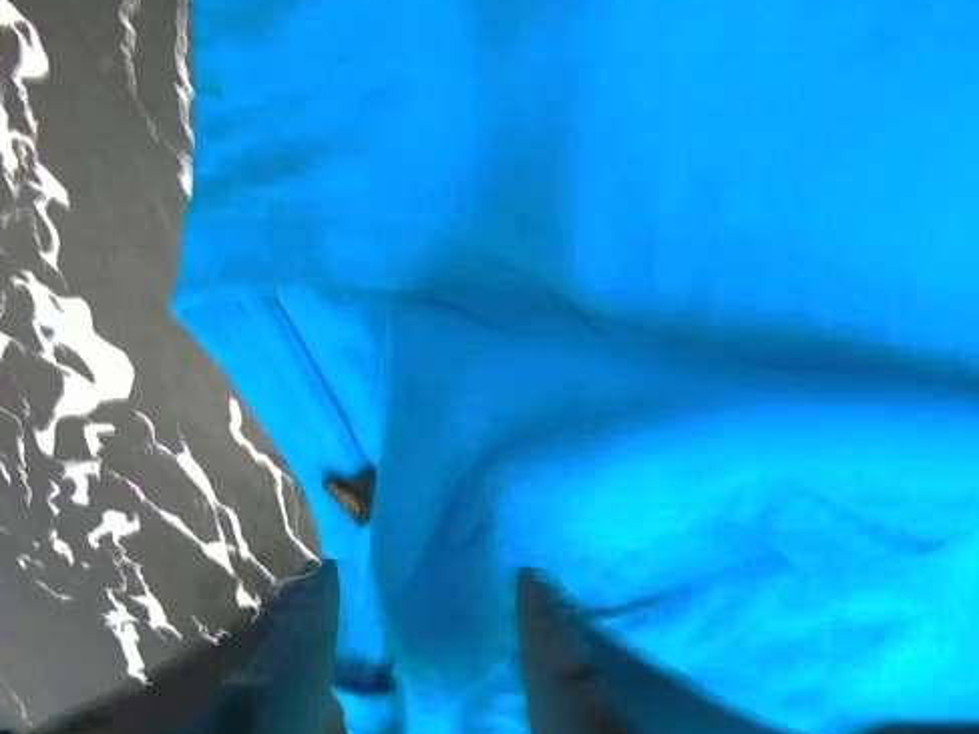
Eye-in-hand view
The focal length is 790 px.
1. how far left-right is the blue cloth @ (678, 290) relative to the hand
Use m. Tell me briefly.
Just about 0.055 meters to the right.
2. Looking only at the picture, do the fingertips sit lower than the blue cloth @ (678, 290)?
Yes.
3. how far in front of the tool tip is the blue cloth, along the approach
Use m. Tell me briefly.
0.062 meters from the fingertips.
